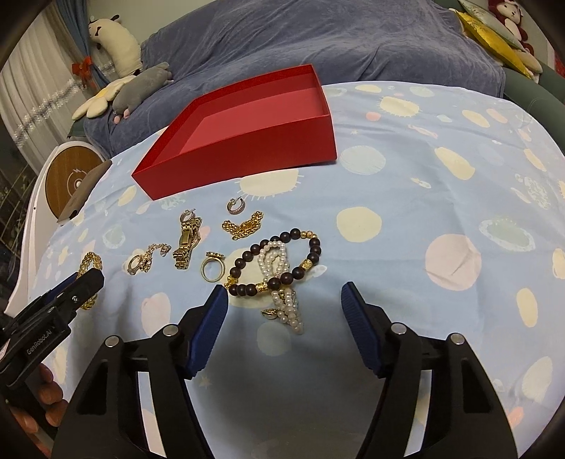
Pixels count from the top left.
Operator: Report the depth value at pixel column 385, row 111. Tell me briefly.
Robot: The distance from the camera to pixel column 385, row 111 is 240 mm.
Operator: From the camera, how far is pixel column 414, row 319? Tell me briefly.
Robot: From the viewpoint of this photo, pixel column 414, row 319 is 106 mm away.
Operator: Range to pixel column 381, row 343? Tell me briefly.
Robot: Looking through the camera, pixel column 381, row 343 is about 67 mm away.
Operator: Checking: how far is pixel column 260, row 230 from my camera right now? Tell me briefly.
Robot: Relative to the camera, pixel column 260, row 230 sits at a depth of 177 mm.
